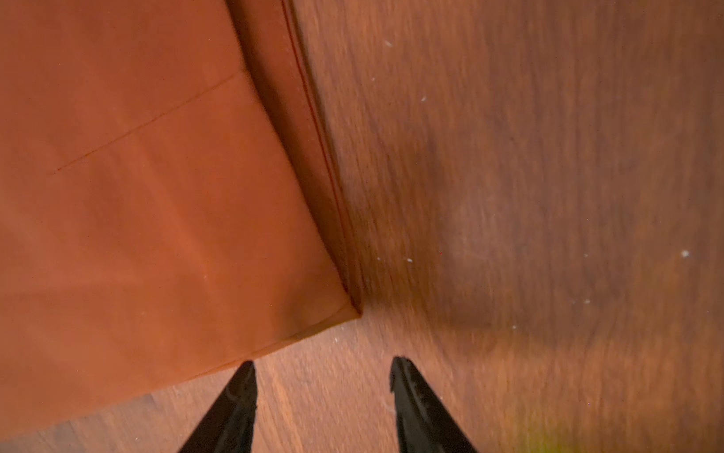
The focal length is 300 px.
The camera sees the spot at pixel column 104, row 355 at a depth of 132 mm.
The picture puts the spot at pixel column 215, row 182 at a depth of 102 mm.
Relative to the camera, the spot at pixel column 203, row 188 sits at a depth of 103 mm.
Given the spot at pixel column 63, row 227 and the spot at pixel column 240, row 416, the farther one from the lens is the spot at pixel column 63, row 227.
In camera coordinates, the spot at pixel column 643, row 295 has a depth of 106 mm.
